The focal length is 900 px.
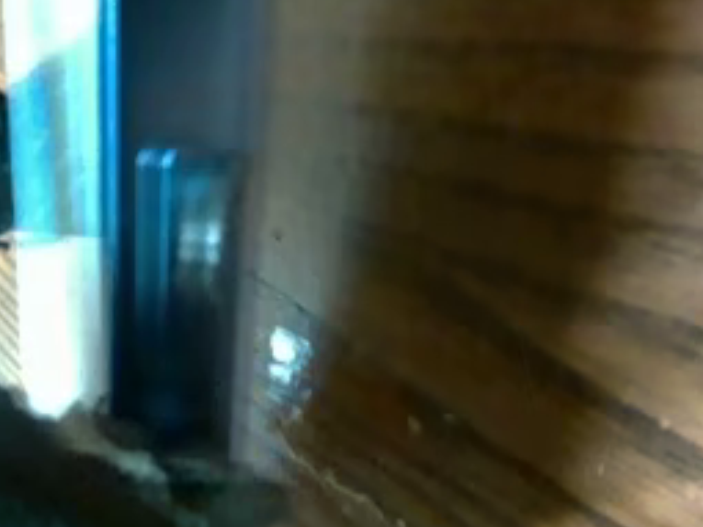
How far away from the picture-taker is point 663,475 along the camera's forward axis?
86 mm

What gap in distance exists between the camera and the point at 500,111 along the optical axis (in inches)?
3.68

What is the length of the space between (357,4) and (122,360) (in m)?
0.05

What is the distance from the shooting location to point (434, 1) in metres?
0.10

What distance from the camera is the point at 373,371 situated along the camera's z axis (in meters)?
0.11

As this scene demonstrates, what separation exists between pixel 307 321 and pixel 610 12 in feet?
0.17

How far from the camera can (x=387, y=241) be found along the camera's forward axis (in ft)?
0.35

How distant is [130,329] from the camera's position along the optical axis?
83 millimetres

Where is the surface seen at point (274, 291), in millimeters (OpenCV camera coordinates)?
(-11, 4, 123)

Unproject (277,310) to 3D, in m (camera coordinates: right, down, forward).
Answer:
(-0.010, 0.006, 0.123)

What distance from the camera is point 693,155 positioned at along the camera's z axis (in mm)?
81

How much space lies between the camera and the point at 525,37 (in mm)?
90

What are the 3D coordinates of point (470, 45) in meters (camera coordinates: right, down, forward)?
(0.011, -0.022, 0.095)

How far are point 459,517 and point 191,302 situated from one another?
4.1 cm

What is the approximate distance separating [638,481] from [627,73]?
3.6cm

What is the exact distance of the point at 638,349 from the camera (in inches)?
3.38
